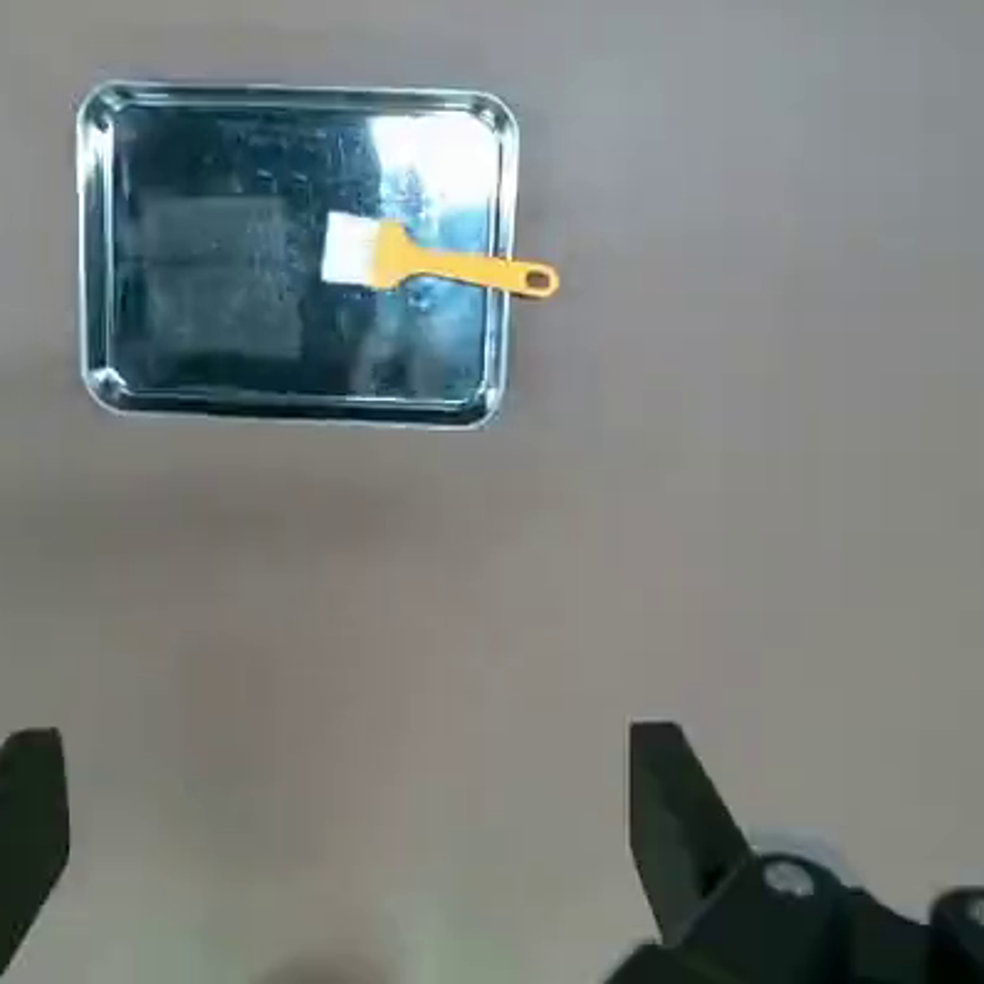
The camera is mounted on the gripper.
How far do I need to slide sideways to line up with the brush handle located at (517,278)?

Right 7.3 cm.

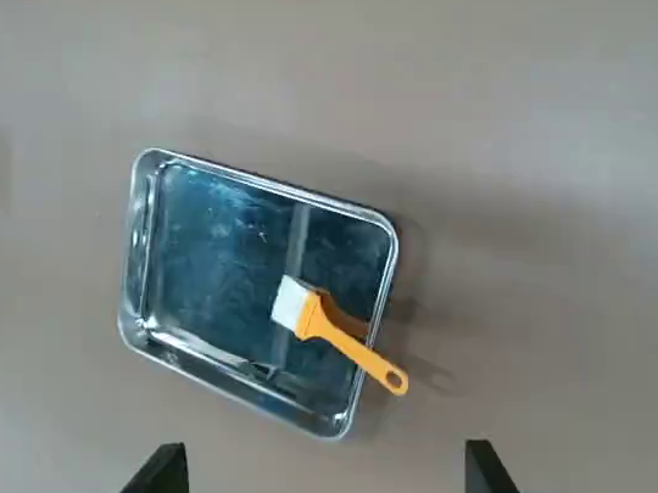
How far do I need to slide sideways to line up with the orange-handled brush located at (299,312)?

Left 4.2 cm.

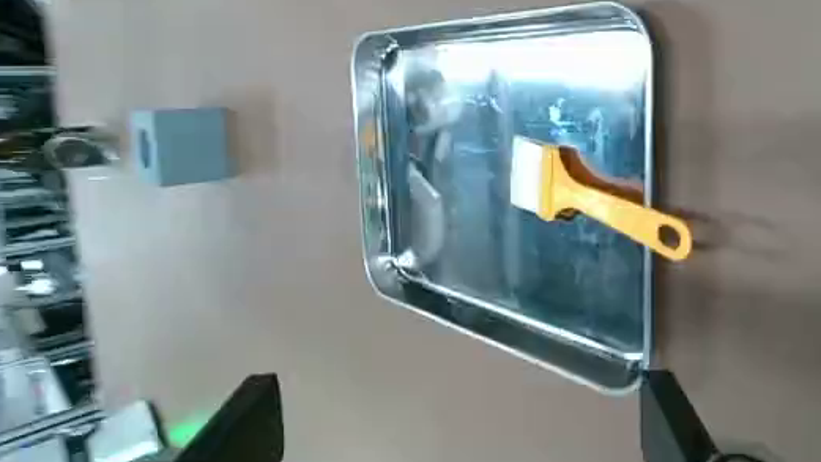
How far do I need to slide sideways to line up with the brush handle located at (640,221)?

Right 7.5 cm.

